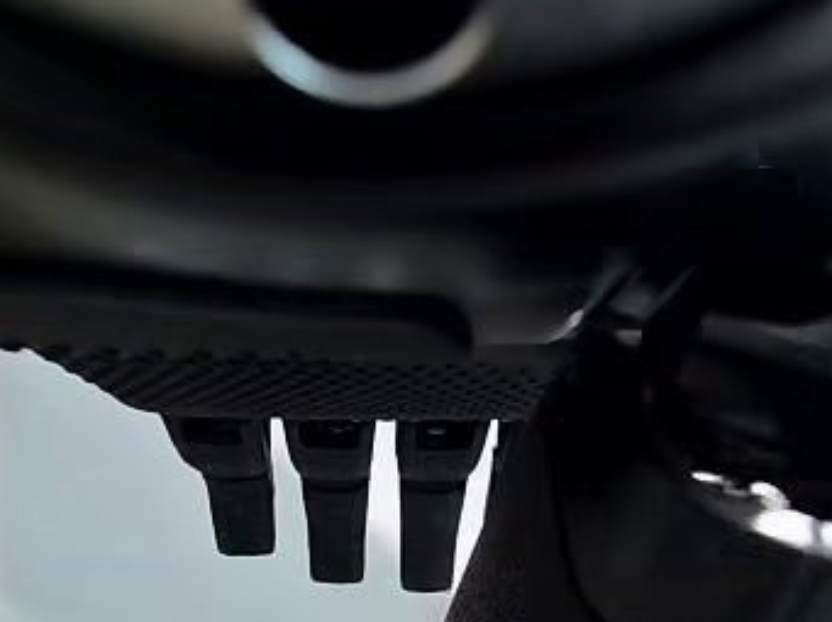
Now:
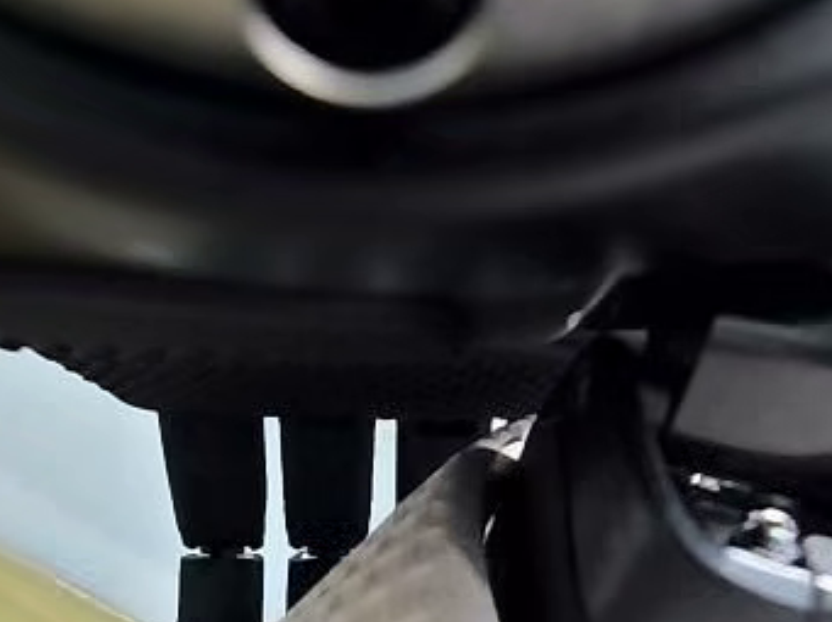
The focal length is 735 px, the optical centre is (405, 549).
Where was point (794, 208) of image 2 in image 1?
on the gripper
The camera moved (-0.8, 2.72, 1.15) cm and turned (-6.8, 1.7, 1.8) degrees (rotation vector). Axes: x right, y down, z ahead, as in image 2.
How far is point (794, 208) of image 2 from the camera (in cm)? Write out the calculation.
Same point in image 1: it moves with the camera, so can't triangulate
Depth by eye ≈ 5.1 cm
